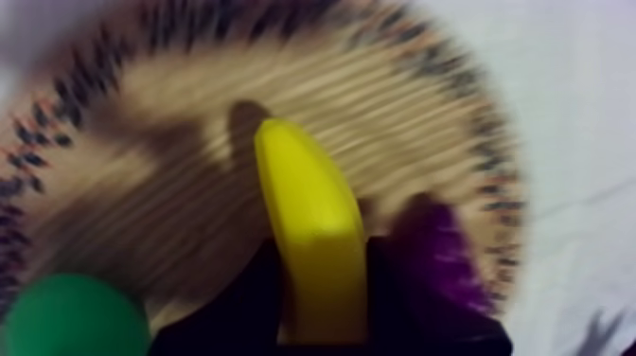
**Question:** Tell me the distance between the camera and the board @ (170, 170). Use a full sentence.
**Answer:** The range from the camera to the board @ (170, 170) is 143 mm.

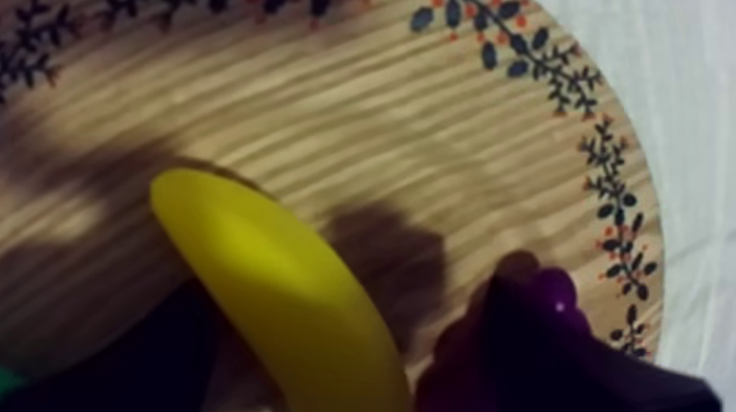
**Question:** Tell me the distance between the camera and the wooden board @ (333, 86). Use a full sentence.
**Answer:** The range from the camera to the wooden board @ (333, 86) is 111 mm.

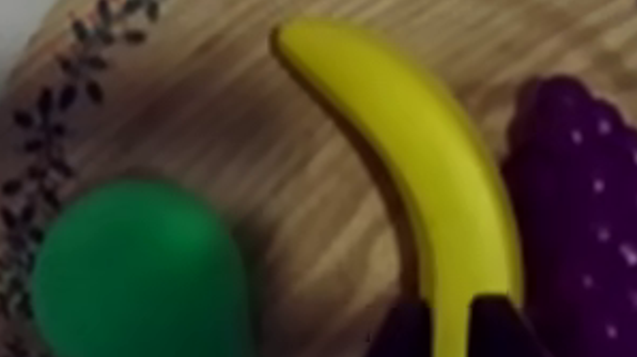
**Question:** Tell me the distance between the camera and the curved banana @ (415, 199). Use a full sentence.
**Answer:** The range from the camera to the curved banana @ (415, 199) is 282 mm.

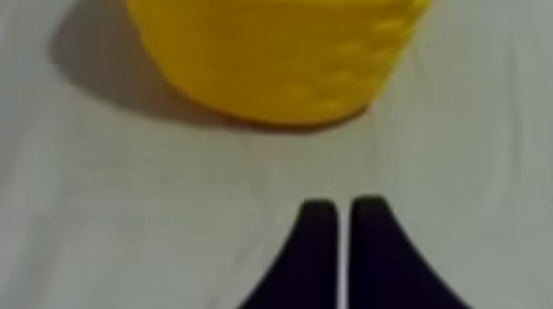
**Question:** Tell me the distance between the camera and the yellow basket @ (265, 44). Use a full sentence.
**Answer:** The range from the camera to the yellow basket @ (265, 44) is 365 mm.

